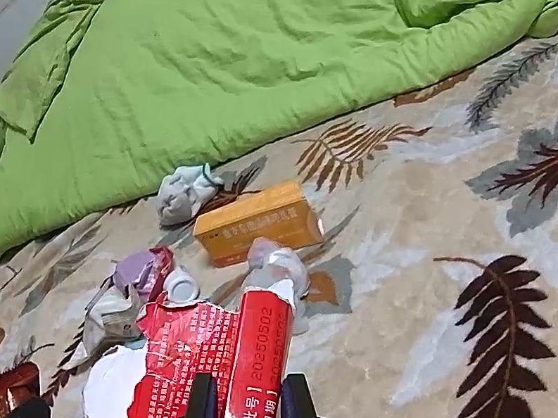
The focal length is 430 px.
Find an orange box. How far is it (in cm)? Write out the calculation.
Location: (277, 214)
Edge pixels: (199, 241), (311, 209)
Size in the image = sqrt((311 - 199)^2 + (241 - 209)^2) = 116 px
Actual size ≈ 10.2 cm
Depth = focal length * actual size / size in the image = 430 * 10.2 / 116 = 37.8 cm
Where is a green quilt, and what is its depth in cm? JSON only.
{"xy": [296, 1], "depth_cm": 56.0}
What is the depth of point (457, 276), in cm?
25.6
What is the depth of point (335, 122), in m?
0.51
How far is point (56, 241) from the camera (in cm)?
64.7
